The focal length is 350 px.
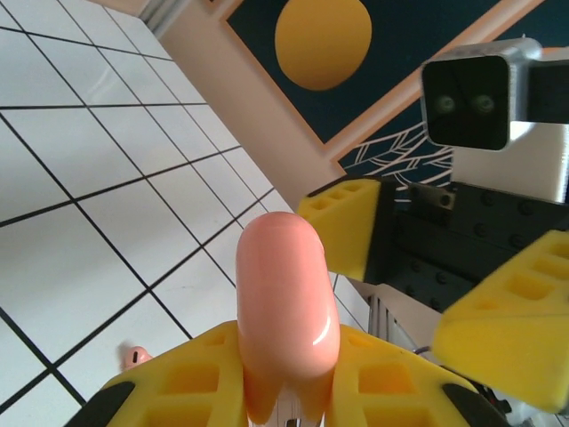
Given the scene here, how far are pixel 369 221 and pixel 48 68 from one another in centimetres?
38.5

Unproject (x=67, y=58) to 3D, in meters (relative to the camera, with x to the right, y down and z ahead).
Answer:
(-0.252, -0.184, 0.407)

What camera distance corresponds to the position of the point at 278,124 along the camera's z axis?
2.325ft

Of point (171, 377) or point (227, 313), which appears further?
point (227, 313)

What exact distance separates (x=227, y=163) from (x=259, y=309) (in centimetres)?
52.3

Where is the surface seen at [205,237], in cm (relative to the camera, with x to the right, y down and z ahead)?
(-9.1, 2.7, 41.6)

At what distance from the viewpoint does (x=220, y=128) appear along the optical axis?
638mm

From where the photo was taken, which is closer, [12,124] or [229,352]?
[229,352]

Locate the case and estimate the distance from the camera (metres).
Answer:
(284, 285), 0.070 metres

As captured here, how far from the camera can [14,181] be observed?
0.884 ft

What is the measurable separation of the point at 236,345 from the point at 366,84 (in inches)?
25.64

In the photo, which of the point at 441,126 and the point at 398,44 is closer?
the point at 441,126

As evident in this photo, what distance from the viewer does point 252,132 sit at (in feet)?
2.385

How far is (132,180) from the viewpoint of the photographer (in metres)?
0.376

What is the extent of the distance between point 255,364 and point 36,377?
212 millimetres

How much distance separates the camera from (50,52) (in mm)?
392

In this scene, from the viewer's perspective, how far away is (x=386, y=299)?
2.481 feet

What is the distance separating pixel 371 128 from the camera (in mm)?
667
